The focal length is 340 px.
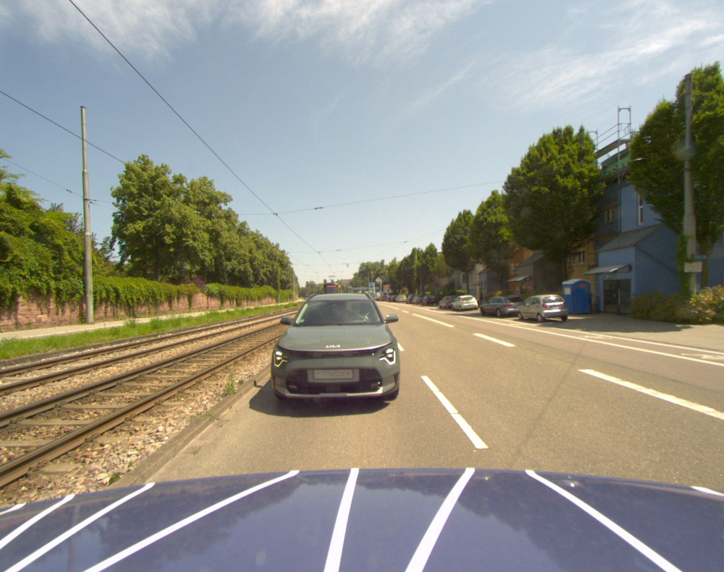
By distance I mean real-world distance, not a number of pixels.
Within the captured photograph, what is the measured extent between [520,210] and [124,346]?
1014 inches

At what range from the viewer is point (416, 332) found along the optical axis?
14462 millimetres

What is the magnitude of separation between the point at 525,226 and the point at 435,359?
66.5ft

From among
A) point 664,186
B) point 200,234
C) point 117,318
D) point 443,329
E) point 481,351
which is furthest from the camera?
point 200,234

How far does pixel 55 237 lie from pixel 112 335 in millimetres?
7963

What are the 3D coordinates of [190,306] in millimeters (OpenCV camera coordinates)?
(-15867, 1913, 31065)

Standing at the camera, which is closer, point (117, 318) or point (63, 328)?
point (63, 328)

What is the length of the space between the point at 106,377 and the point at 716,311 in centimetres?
2236

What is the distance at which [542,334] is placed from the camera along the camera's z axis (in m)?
13.8

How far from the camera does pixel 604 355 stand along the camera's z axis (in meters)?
8.77

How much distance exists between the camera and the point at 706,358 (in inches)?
345

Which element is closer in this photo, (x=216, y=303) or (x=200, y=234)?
(x=200, y=234)

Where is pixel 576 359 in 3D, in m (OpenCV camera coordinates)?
(5.05, 1.74, 8.06)

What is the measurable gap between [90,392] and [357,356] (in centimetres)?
568

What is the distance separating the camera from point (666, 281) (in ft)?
62.9

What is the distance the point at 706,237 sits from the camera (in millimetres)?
15525

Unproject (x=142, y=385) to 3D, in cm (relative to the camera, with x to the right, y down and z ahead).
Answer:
(-449, 204, 682)

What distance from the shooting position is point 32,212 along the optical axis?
1621 centimetres

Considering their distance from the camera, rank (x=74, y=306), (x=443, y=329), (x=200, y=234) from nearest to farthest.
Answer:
(x=443, y=329), (x=74, y=306), (x=200, y=234)

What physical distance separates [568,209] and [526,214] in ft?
9.05

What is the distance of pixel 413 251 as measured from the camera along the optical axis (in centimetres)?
7576

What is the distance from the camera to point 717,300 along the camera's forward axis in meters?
14.4
